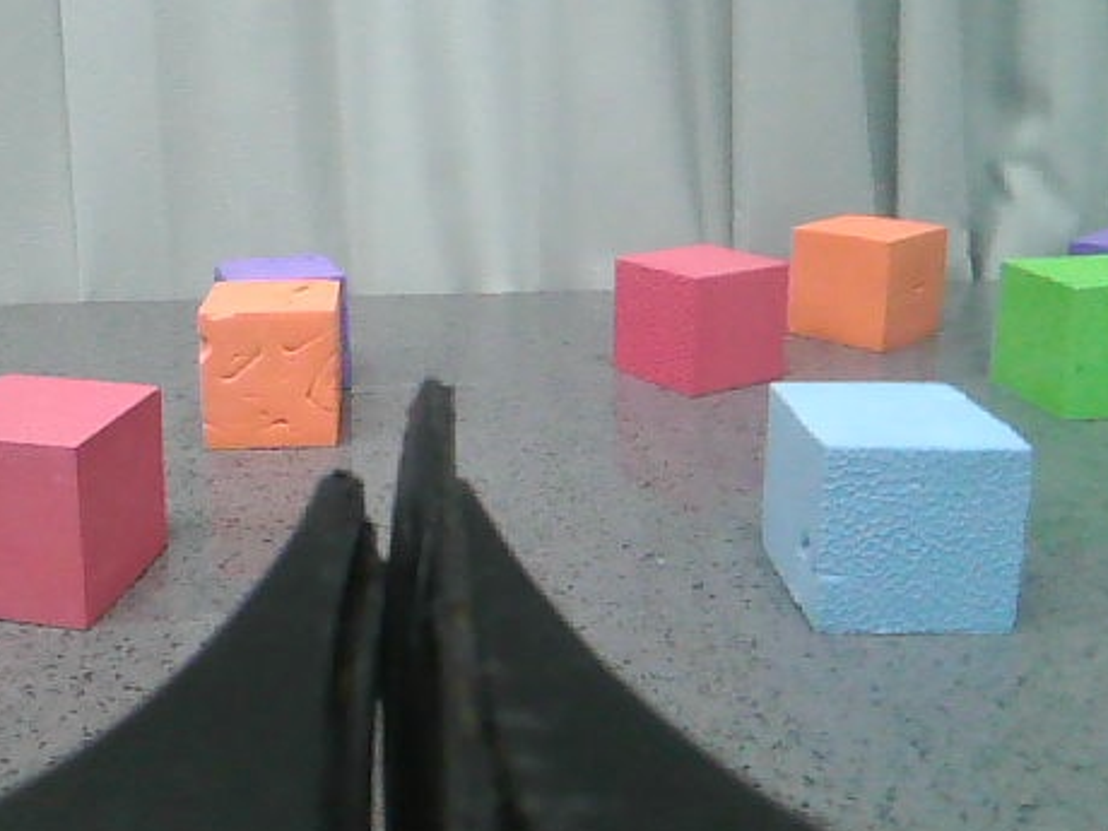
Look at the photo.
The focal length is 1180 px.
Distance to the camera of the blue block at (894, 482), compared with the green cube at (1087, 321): closer.
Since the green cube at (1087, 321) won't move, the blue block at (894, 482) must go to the right in the image to meet it.
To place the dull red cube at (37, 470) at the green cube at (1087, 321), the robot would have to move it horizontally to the right in the image.
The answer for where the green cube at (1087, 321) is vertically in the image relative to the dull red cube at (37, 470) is up.
